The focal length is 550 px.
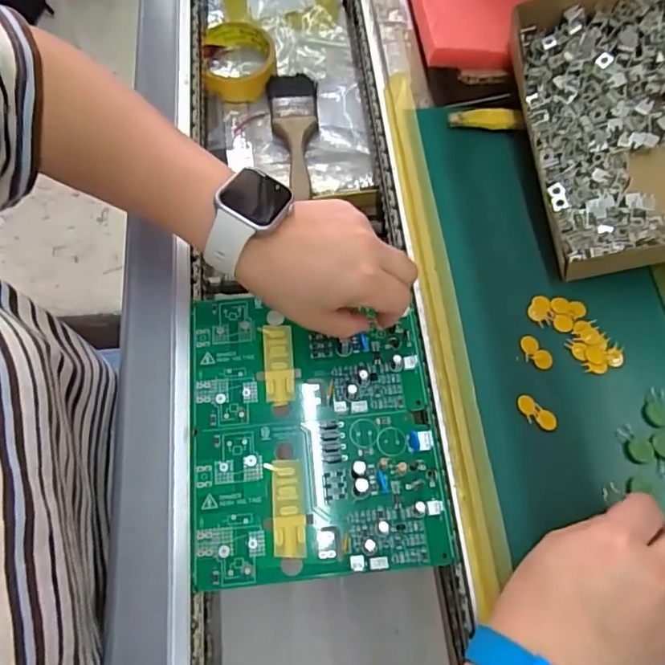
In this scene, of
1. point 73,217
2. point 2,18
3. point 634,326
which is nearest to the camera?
point 2,18

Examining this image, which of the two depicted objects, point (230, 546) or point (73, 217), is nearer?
point (230, 546)

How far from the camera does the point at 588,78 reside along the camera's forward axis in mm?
424

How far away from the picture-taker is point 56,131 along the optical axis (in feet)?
1.073

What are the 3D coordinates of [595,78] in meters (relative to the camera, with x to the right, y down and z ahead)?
(0.202, -0.195, 0.425)

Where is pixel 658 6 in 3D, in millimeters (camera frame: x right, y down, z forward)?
(250, -251, 424)

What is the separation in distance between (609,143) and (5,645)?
1.555 feet

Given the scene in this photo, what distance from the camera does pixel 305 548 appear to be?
0.340m

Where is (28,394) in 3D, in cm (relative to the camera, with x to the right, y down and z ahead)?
(-15.0, 3.1, 27.3)

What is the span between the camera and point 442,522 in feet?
1.136

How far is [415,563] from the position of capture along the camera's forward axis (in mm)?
338

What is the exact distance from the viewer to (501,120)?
45.8 cm

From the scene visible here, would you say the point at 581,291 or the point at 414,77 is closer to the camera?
the point at 581,291

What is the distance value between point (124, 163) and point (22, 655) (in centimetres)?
25.6

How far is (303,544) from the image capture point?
34.2 centimetres

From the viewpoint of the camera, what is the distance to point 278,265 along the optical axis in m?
0.313

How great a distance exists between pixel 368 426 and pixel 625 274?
225 mm

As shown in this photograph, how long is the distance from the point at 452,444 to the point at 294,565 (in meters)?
0.124

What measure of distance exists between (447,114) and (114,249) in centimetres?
42.9

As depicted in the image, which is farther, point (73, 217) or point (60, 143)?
point (73, 217)

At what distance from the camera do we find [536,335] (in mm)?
392

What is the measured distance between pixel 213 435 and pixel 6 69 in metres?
0.246

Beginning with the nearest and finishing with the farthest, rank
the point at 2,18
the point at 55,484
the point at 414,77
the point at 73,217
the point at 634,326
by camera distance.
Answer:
the point at 55,484 < the point at 2,18 < the point at 634,326 < the point at 414,77 < the point at 73,217
